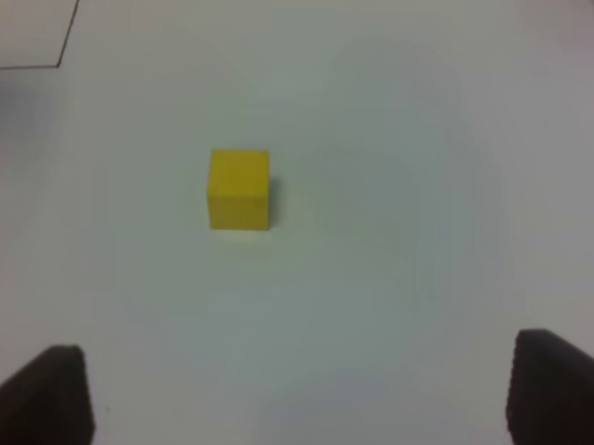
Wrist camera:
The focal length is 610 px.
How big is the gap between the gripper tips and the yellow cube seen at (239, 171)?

283mm.

